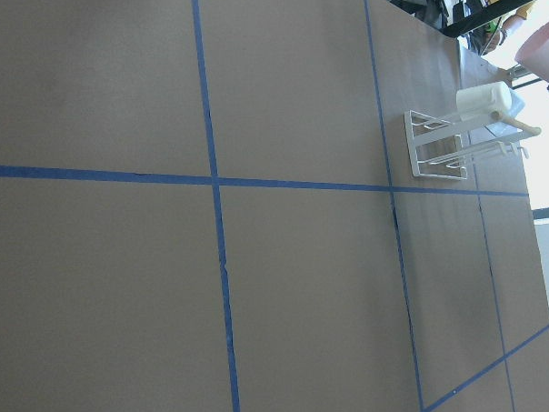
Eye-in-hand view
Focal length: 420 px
* **real distance the surface at x=301, y=258 to the surface at x=463, y=75:** 0.810 metres
* **distance the surface at x=77, y=376 to the surface at x=486, y=350:** 0.885 metres
* **the surface at x=184, y=145 camera range:** 0.489 metres
* **the surface at x=463, y=75 or the surface at x=238, y=244 in front:** the surface at x=238, y=244
* **measured distance the surface at x=484, y=221 to the surface at x=184, y=145:** 0.853 metres
* **the surface at x=486, y=350 z-depth:** 0.945 metres
* **the surface at x=301, y=258 distance from lens:** 0.589 metres
* **more remote of the surface at x=77, y=376 and the surface at x=484, y=221:** the surface at x=484, y=221
